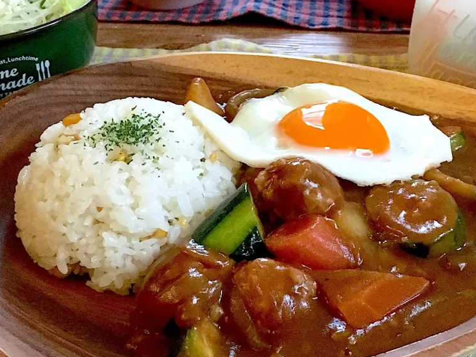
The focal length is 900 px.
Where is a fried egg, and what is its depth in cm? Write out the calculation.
Pixel: (330, 134)
Opposite edges: (187, 111), (449, 149)
Apparent span = √((449 − 187)² + (149 − 111)²) = 265 px
Physical span ≈ 11.9 cm
Depth = focal length × physical span / apparent span = 900 × 11.9 / 265 = 40.4 cm
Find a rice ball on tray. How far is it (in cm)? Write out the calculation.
Pixel: (117, 189)
Opposite edges: (22, 240), (210, 140)
Apparent span = √((210 − 22)² + (240 − 140)²) = 213 px
Physical span ≈ 9.1 cm
Depth = focal length × physical span / apparent span = 900 × 9.1 / 213 = 38.5 cm
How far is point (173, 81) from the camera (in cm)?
44.5
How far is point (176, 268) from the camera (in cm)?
35.1
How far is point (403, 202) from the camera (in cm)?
37.3
